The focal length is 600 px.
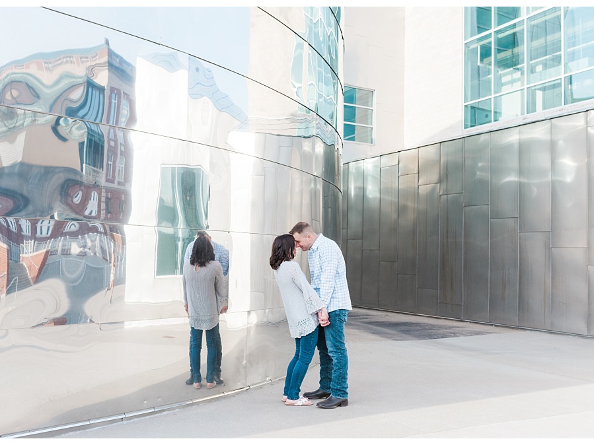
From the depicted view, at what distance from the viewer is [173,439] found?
4724 millimetres

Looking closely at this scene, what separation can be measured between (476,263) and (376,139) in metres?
8.49

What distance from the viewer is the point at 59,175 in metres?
4.83

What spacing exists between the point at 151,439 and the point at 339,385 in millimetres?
1948

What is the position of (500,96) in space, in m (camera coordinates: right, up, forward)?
(6.16, 3.83, 18.01)

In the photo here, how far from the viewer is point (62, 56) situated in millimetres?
4846

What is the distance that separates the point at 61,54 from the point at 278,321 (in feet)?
12.4

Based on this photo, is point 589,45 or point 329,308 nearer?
point 329,308

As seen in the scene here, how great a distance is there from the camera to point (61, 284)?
15.8ft

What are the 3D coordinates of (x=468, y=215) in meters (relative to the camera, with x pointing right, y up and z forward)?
(4.14, 0.17, 14.35)

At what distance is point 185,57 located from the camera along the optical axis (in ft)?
18.9

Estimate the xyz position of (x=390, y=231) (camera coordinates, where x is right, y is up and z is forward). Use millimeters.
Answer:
(2640, -251, 16757)

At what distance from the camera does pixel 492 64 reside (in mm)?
18506

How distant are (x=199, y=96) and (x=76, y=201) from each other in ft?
5.52

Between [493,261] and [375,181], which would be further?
[375,181]

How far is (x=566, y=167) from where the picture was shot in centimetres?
1217

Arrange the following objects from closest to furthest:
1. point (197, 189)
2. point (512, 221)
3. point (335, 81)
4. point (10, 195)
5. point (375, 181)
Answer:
point (10, 195) < point (197, 189) < point (335, 81) < point (512, 221) < point (375, 181)

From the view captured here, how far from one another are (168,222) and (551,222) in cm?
946

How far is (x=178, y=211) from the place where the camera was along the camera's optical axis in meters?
5.68

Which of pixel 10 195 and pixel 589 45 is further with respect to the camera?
pixel 589 45

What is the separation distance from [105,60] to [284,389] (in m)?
3.53

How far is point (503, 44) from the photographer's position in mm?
18144

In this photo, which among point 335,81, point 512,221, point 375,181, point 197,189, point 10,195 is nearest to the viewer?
point 10,195
